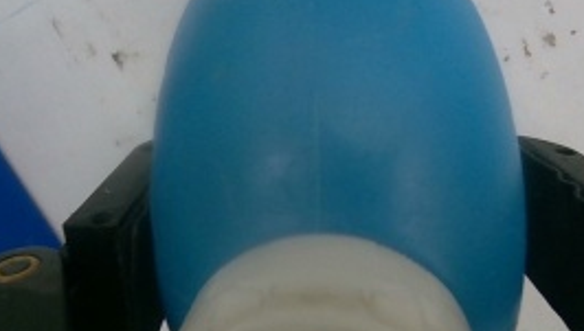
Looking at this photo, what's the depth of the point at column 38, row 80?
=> 23.3 centimetres
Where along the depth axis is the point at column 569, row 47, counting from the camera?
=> 20.1 centimetres
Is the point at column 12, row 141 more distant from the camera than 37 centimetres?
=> no
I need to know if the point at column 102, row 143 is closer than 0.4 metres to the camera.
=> yes
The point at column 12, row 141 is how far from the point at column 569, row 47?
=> 27.2 centimetres
